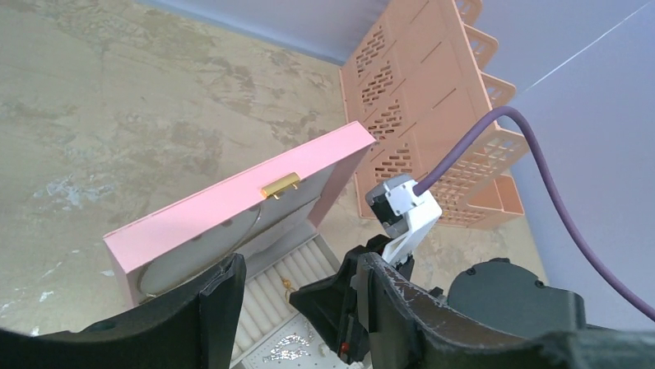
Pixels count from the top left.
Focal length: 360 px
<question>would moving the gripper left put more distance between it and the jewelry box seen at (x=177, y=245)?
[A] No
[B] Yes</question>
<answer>A</answer>
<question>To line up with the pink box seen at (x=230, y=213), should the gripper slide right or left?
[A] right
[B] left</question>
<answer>B</answer>
